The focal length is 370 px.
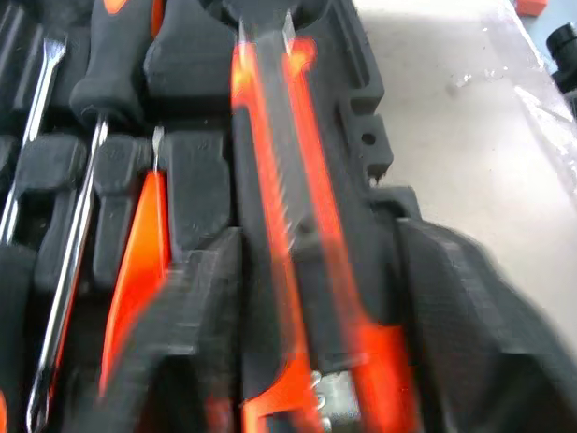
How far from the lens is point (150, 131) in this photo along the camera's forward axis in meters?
0.13

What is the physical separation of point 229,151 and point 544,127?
0.14m

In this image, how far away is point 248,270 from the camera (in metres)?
0.10

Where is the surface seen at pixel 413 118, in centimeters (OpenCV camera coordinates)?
(5.2, -4.1, 15.2)

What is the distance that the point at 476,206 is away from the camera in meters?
0.13

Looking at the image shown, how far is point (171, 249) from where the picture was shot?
9.6cm

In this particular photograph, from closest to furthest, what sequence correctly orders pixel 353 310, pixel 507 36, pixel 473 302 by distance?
pixel 473 302 → pixel 353 310 → pixel 507 36

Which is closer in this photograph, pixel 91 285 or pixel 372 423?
pixel 372 423

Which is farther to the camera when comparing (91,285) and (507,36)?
(507,36)

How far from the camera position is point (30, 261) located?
98 millimetres

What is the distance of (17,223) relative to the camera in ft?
0.35

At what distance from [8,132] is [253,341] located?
107 mm

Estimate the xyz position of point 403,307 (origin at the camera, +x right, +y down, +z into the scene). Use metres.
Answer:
(0.029, 0.023, 0.093)

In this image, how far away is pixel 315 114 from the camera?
10.8 cm

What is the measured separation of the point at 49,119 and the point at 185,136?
0.05m

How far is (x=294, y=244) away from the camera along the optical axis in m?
0.09

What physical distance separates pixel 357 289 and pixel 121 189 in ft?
0.23

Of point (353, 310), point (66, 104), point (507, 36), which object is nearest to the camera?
point (353, 310)

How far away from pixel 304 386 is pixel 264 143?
63 mm

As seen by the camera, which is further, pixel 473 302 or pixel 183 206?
pixel 183 206

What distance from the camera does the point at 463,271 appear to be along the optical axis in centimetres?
6.9

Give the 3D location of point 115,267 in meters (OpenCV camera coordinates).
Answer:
(-0.045, 0.013, 0.095)

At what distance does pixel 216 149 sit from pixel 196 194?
0.02 metres
